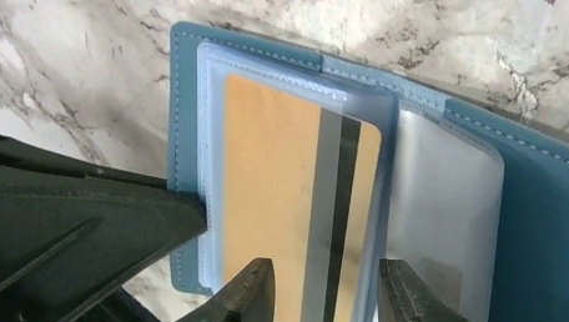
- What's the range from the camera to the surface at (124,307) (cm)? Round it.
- Estimated at 33cm.
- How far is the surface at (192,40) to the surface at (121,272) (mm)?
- Roughly 85mm.
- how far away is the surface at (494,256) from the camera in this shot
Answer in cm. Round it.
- About 13cm.
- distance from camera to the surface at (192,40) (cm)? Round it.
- It's 18cm away.
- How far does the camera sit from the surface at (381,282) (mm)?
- It's roughly 134mm from the lens.
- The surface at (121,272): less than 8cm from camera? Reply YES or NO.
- NO
